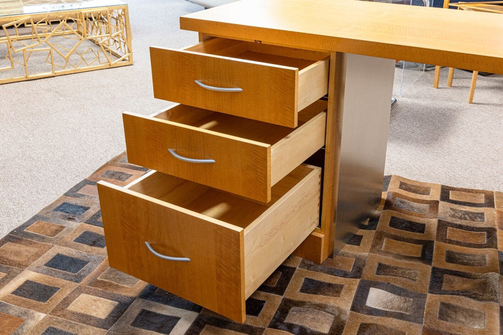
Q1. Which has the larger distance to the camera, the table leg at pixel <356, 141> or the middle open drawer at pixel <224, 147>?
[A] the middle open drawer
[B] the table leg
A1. [B]

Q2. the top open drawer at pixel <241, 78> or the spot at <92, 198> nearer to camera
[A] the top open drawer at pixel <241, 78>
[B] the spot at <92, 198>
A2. [A]

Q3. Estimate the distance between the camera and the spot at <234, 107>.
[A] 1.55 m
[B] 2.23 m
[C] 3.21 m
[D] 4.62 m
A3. [B]

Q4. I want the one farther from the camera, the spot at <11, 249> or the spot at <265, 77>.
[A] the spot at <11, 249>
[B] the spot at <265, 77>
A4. [A]

